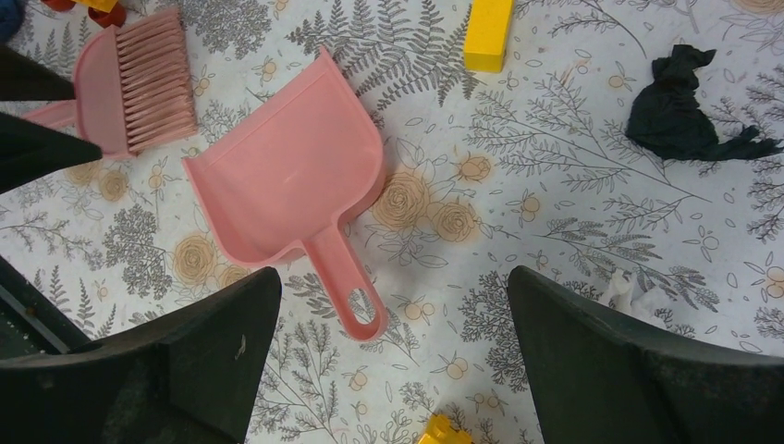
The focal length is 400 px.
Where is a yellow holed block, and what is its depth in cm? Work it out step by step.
Location: (483, 48)
Edges: (467, 30), (506, 37)
Size in the image = √((506 − 467)² + (37 − 30)²) = 40 px
Actual size ≈ 2.6 cm
Depth = focal length × actual size / size in the image = 400 × 2.6 / 40 = 26.0 cm
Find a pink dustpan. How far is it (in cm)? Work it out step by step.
Location: (287, 178)
Edges: (240, 263), (383, 171)
Size in the image = √((383 − 240)² + (263 − 171)²) = 170 px
Actual size ≈ 12.0 cm
Depth = focal length × actual size / size in the image = 400 × 12.0 / 170 = 28.2 cm
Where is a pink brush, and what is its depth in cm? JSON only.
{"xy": [131, 113], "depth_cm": 34.3}
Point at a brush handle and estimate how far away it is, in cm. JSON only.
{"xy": [55, 116], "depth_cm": 35.9}
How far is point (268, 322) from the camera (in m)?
0.14
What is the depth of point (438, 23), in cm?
29.0
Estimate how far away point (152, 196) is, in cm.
33.1
